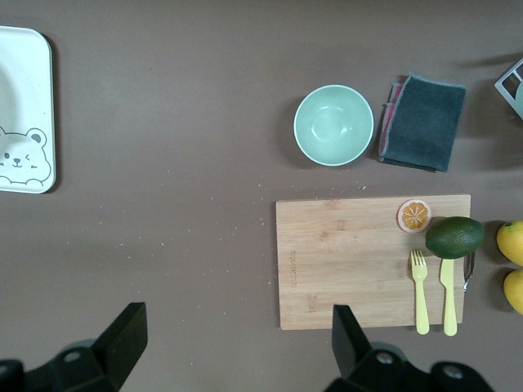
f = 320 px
- true width of the slice at column 414, row 214: 5.6 cm
- lens-to-wooden cutting board at column 344, row 249 distance: 54.5 cm
